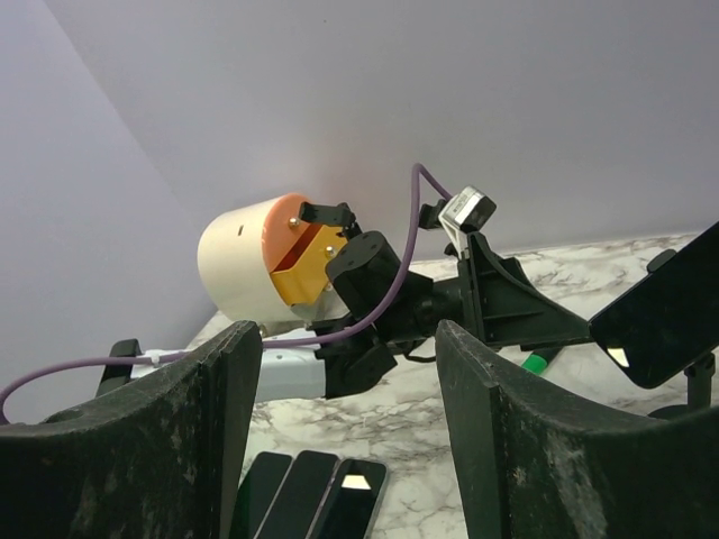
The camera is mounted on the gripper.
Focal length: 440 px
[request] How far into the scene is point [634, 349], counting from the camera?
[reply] 34.9 centimeters.
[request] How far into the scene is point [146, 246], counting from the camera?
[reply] 101.7 centimeters.
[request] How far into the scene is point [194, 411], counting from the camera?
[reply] 9.1 centimeters.
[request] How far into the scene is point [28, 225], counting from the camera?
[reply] 80.9 centimeters.
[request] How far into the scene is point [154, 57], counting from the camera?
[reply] 87.3 centimeters.
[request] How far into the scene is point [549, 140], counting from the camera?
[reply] 72.1 centimeters.
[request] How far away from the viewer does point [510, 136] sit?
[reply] 73.8 centimeters.
